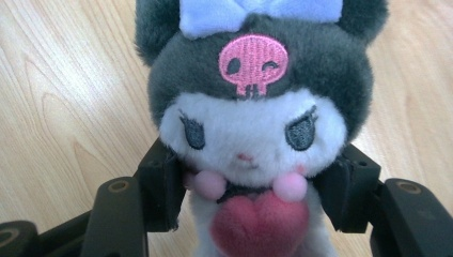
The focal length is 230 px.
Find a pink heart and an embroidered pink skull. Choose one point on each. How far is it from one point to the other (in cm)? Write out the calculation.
Pink heart: at (259, 227), depth ≈ 7.0 cm
Embroidered pink skull: at (253, 56), depth ≈ 6.1 cm
Gap across the image ≈ 4.9 cm
Depth gap = 7.0 − 6.1 = 0.9 cm
Distance = √(gap across the image² + depth gap²) = √(4.9² + 0.9²) = 5.0 cm
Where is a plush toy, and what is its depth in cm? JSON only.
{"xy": [260, 85], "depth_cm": 6.3}
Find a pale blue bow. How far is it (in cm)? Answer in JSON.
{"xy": [209, 16], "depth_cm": 6.1}
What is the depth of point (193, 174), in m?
0.08
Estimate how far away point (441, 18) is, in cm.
15.9
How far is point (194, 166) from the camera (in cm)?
8.0
